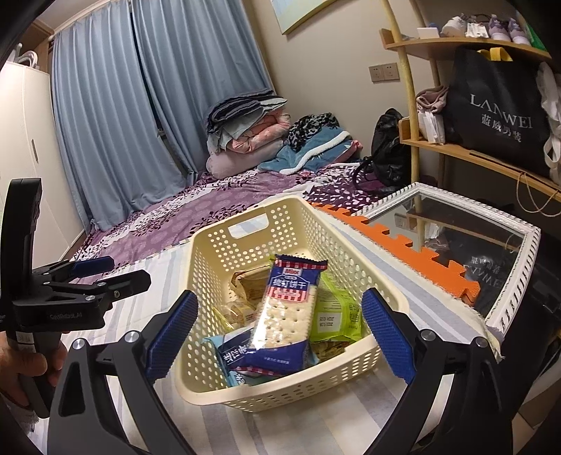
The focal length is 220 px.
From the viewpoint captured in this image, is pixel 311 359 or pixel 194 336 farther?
pixel 194 336

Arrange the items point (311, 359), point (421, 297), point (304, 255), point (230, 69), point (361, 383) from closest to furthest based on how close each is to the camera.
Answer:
point (311, 359) < point (361, 383) < point (421, 297) < point (304, 255) < point (230, 69)

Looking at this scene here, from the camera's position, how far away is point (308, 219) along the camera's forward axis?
338 mm

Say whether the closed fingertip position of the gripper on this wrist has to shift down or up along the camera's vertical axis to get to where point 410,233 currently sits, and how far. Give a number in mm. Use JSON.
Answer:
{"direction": "up", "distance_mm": 30}

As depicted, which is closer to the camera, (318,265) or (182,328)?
(182,328)

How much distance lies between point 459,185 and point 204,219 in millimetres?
1135

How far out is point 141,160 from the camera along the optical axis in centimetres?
131.2

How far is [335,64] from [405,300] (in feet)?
4.29

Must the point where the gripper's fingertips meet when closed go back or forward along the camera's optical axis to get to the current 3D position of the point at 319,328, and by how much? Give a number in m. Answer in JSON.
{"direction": "forward", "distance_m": 0.057}

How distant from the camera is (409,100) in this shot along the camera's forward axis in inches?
18.25

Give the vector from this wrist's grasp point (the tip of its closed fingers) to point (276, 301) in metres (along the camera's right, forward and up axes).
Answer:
(-0.004, 0.053, -0.025)

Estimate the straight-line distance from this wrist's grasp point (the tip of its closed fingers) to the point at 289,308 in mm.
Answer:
56

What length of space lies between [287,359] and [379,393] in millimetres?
121

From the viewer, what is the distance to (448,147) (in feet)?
1.45

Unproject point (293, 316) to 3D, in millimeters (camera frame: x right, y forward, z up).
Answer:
(12, 170, -72)

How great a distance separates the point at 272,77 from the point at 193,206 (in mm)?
1377

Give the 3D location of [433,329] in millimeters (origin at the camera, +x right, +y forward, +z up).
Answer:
(186, 191, -120)

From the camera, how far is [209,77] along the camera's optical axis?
1.39 metres

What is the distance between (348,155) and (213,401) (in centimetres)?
125.5

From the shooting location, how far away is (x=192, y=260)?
288 millimetres

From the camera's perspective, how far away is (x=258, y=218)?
369 mm

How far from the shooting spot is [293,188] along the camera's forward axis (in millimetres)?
951

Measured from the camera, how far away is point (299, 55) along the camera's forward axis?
3.728 feet

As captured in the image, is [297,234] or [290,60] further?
[290,60]

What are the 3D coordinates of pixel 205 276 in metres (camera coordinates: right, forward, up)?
(-0.113, 0.309, -0.070)

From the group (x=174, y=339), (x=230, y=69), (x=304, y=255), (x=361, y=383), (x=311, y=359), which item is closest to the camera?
(x=174, y=339)

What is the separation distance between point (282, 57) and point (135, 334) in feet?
6.21
